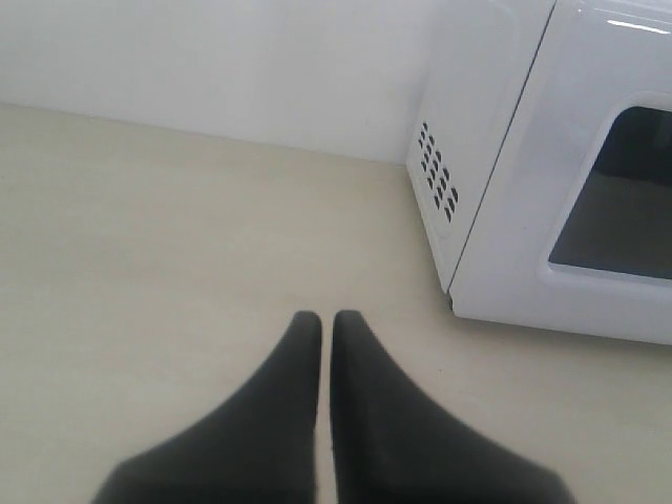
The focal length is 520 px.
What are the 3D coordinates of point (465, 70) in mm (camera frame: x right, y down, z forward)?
(112, -134, 441)

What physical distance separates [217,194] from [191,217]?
0.051m

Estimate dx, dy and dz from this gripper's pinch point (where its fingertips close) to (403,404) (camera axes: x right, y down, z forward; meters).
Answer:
(0.008, -0.006, -0.044)

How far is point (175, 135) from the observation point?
62.3 centimetres

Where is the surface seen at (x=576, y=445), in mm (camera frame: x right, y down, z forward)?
(149, 133, 320)

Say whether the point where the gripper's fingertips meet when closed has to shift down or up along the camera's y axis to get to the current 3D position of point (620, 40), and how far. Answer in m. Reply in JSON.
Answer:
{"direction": "up", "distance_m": 0.134}

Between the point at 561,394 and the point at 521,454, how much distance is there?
0.235 feet

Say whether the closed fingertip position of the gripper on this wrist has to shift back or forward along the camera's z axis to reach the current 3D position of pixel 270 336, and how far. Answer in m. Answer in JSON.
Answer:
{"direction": "forward", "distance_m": 0.239}

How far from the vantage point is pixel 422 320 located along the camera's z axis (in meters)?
0.397

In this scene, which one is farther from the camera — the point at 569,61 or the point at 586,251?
the point at 586,251

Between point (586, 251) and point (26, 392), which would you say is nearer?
point (26, 392)

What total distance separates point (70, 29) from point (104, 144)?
0.124 m

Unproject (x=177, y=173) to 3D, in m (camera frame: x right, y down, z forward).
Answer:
(-0.163, -0.058, 0.543)

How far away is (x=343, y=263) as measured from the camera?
1.472 ft

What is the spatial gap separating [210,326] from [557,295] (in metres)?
0.247

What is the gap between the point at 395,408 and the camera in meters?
0.074

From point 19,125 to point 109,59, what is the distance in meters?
0.123

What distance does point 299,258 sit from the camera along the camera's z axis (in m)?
0.444

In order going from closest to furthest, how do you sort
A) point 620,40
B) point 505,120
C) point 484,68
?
point 620,40, point 505,120, point 484,68

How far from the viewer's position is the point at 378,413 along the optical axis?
0.238 feet

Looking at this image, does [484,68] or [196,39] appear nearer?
[484,68]

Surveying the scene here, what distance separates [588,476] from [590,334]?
0.118m

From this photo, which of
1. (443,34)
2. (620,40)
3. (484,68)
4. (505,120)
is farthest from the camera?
(443,34)

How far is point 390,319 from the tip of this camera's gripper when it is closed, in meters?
0.278

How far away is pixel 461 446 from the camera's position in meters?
0.063

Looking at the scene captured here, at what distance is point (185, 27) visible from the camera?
55.7 cm

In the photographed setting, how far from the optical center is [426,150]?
523mm
